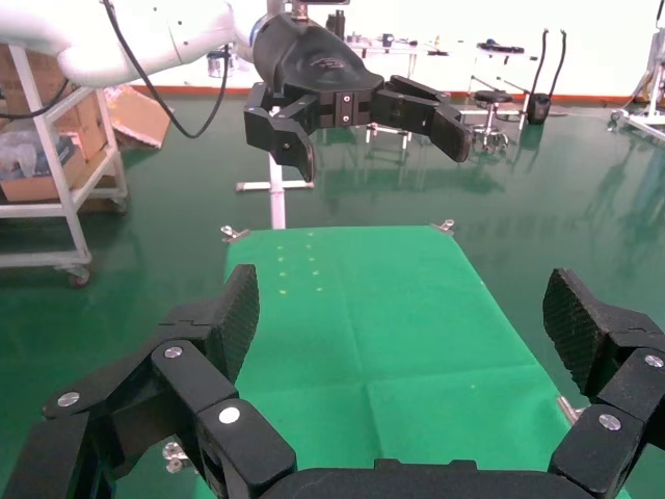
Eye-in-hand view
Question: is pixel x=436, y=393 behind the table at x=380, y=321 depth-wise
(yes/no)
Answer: no

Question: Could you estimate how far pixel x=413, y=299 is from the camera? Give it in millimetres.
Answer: roughly 1034 millimetres

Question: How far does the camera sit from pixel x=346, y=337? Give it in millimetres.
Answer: roughly 953 millimetres

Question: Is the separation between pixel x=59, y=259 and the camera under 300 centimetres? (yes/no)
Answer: yes

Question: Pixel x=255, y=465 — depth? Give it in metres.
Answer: roughly 0.074 metres

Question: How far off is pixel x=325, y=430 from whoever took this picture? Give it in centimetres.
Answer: roughly 76.2 centimetres

